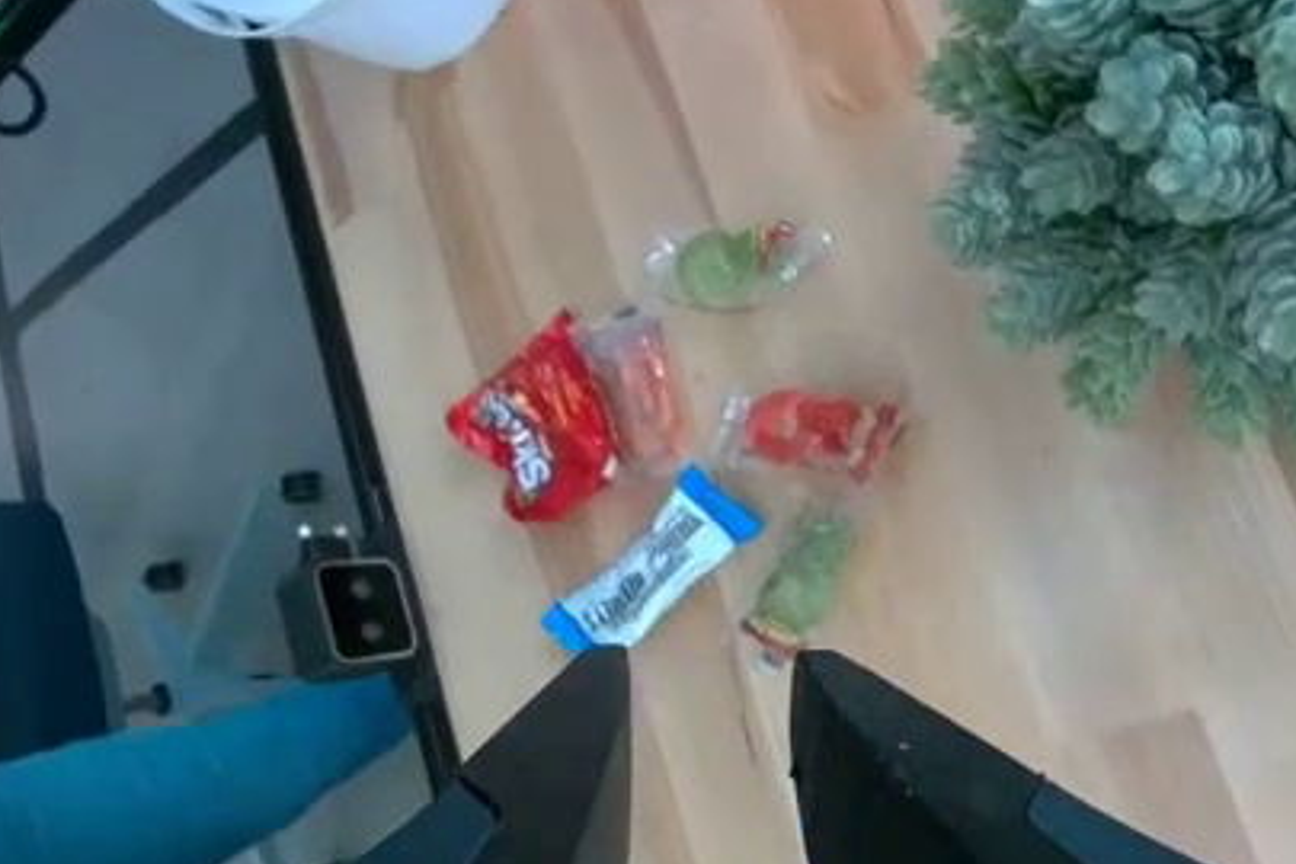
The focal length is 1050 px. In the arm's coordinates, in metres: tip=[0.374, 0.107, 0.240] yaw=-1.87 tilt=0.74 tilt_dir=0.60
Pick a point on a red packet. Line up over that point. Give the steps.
Red packet: at (532, 417)
Going straight down, the gripper lands at: (1154, 643)
Error right in the picture ≈ -0.213 m
Error up in the picture ≈ 0.084 m
Picture right, in the arm's axes = (cos(yaw), sin(yaw)) = (cos(-1.87), sin(-1.87)) = (-0.295, -0.956)
Picture up, in the arm's axes = (-sin(yaw), cos(yaw)) = (0.956, -0.295)
Move = error right * picture right + error up * picture up = -0.213 * (-0.295, -0.956) + 0.084 * (0.956, -0.295) = (0.143, 0.179) m
New position = tip + move = (0.374, 0.107) + (0.143, 0.179) = (0.517, 0.286) m
Length of the move = sqrt(0.143^2 + 0.179^2) = 0.229 m
Lined up before moving (within 0.02 m)? 0.229 >= 0.02, so no
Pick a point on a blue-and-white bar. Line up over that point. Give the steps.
Blue-and-white bar: at (651, 568)
Going straight down, the gripper lands at: (1154, 643)
Error right in the picture ≈ -0.163 m
Error up in the picture ≈ 0.025 m
Picture right, in the arm's axes = (cos(yaw), sin(yaw)) = (cos(-1.87), sin(-1.87)) = (-0.295, -0.956)
Picture up, in the arm's axes = (-sin(yaw), cos(yaw)) = (0.956, -0.295)
Move = error right * picture right + error up * picture up = -0.163 * (-0.295, -0.956) + 0.025 * (0.956, -0.295) = (0.072, 0.148) m
New position = tip + move = (0.374, 0.107) + (0.072, 0.148) = (0.446, 0.255) m
Length of the move = sqrt(0.072^2 + 0.148^2) = 0.165 m
Lined up before moving (within 0.02 m)? 0.165 >= 0.02, so no
